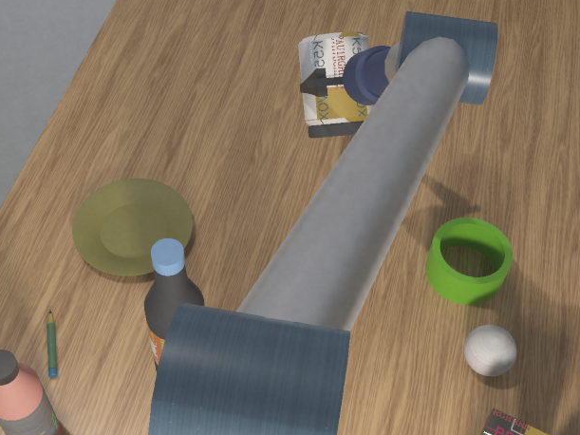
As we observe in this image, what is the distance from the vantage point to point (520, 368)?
0.961 metres

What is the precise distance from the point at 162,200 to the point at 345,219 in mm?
661

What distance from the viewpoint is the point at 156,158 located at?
3.672 feet

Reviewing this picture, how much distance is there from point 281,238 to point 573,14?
63.1 cm

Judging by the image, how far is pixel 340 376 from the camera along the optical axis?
1.075 ft

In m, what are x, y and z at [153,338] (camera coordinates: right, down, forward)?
(-0.139, 0.123, 0.849)

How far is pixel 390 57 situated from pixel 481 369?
0.375 metres

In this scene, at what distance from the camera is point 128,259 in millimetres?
1015

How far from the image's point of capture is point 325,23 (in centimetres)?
129.1

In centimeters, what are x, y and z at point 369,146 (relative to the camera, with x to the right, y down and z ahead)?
(4.7, -4.2, 50.2)

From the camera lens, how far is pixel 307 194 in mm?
1095

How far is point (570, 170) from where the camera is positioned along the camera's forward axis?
113.8 cm

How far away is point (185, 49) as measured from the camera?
124.4cm

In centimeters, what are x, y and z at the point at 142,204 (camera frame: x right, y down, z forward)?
(-18.9, -1.6, 106.8)

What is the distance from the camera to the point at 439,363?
960 millimetres

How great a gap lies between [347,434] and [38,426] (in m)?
0.323
